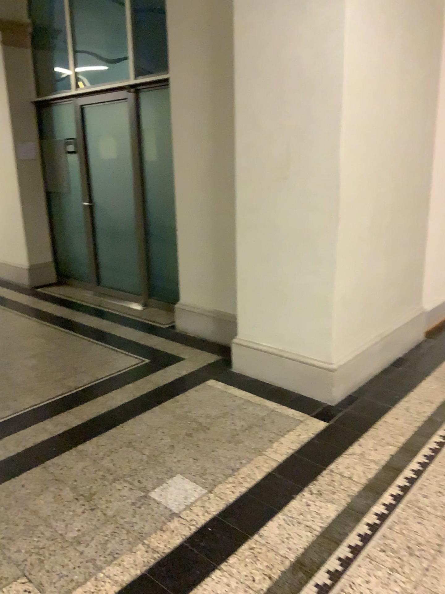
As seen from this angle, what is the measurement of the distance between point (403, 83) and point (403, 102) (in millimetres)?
110

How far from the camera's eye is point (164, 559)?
191 centimetres

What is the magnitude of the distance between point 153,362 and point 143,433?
3.35ft

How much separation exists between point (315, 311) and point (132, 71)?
324cm

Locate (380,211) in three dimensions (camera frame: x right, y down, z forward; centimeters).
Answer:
(100, -50, 313)

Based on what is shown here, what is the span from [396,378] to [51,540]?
2.37m

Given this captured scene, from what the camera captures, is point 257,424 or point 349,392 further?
point 349,392

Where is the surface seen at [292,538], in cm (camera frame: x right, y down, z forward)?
(28, 100, 200)

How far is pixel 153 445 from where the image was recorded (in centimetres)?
266

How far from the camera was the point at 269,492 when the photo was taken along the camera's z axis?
7.46 ft

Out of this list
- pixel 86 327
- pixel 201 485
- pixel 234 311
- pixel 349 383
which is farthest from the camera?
pixel 86 327

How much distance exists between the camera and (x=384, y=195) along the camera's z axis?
10.3 feet

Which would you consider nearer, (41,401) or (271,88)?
(271,88)

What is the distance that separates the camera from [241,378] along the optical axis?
346cm

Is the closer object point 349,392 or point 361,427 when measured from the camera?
point 361,427

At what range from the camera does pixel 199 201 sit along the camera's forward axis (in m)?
4.00

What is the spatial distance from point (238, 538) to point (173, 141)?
3.14 metres

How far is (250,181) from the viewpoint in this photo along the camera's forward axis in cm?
319

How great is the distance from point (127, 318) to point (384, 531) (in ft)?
10.6

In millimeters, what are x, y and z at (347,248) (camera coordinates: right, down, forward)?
(735, -246, 2889)

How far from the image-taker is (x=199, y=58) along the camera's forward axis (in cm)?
372

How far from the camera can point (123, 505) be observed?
2203 mm

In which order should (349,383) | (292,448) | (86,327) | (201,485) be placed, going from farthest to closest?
(86,327) → (349,383) → (292,448) → (201,485)
